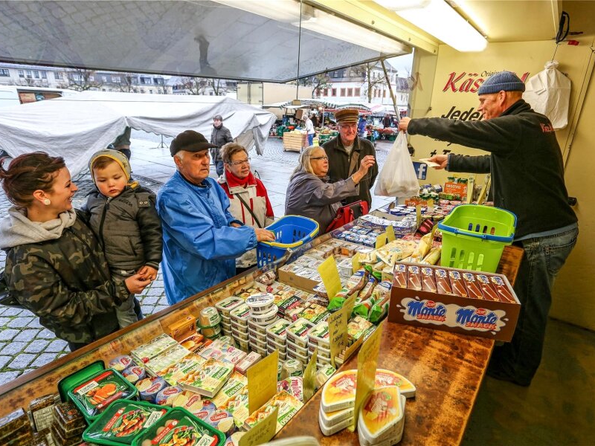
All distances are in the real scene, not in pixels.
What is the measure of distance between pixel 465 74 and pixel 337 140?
211 cm

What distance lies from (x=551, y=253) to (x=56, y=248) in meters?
3.29

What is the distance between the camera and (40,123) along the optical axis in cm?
688

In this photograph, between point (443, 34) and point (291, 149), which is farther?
point (291, 149)

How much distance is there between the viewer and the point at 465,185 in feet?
13.5

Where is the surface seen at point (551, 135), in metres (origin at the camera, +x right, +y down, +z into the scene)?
(1.83, -0.63, 2.32)

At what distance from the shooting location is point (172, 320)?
163 cm

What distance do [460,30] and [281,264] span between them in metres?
2.90

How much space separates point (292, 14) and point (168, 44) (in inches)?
41.0

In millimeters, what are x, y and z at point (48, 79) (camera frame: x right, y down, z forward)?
(-1832, -1055, 2437)

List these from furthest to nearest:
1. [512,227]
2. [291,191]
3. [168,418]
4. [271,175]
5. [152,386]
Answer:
1. [271,175]
2. [291,191]
3. [512,227]
4. [152,386]
5. [168,418]

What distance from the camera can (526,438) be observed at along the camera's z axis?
2.45m

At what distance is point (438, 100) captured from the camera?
464 centimetres

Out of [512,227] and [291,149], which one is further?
[291,149]

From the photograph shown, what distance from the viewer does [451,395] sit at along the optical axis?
1070 mm

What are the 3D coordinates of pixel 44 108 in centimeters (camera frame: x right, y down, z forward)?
(-552, -251, 721)

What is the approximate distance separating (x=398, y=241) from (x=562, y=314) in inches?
119

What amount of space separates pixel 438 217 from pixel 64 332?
294 centimetres

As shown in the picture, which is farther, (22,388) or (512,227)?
(512,227)

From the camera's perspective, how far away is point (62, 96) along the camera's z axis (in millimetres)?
7657

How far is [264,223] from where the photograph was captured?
3.08m

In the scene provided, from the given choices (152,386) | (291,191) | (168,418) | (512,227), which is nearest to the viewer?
(168,418)

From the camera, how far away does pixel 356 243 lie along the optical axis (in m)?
2.68
